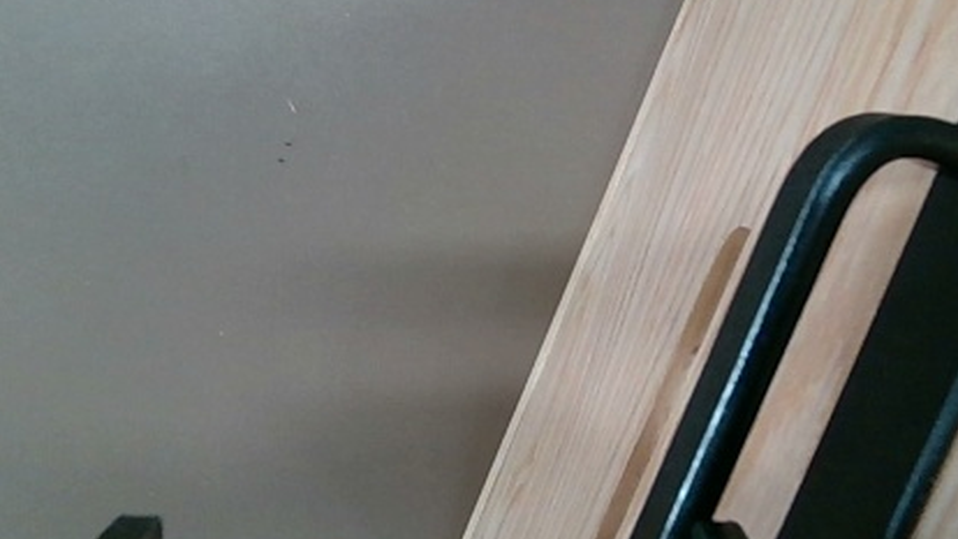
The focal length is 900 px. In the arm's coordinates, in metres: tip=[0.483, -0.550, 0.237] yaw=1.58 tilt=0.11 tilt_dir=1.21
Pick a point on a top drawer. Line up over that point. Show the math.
Top drawer: at (945, 75)
Where the gripper would land: (400, 215)
Error right in the image: about 0.103 m
Error up in the image: about 0.073 m
Image right, in the arm's axes = (cos(yaw), sin(yaw)) = (cos(1.58), sin(1.58)) = (-0.009, 1.000)
Image up, in the arm's axes = (-sin(yaw), cos(yaw)) = (-1.000, -0.009)
Move = error right * image right + error up * image up = 0.103 * (-0.009, 1.000) + 0.073 * (-1.000, -0.009) = (-0.074, 0.102) m
New position = tip + move = (0.483, -0.550) + (-0.074, 0.102) = (0.409, -0.448) m
Distance to move = sqrt((-0.074)^2 + 0.102^2) = 0.126 m
Already lined up (within 0.02 m)? 0.126 >= 0.02, so no
